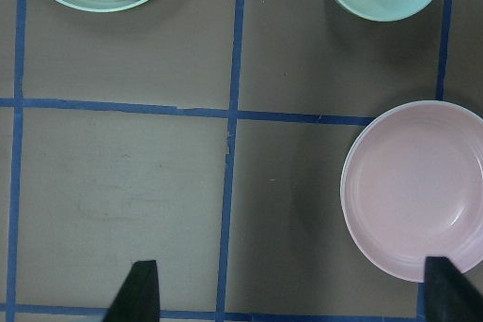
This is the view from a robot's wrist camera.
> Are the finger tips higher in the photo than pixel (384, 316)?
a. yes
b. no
a. yes
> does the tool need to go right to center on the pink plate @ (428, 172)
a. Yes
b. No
a. Yes
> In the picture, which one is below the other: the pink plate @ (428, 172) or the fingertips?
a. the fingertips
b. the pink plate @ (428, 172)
a. the fingertips
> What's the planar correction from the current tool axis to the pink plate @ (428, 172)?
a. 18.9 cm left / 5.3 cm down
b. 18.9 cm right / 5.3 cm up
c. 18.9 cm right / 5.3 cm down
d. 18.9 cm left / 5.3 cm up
c. 18.9 cm right / 5.3 cm down
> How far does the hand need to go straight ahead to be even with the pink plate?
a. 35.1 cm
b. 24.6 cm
a. 35.1 cm
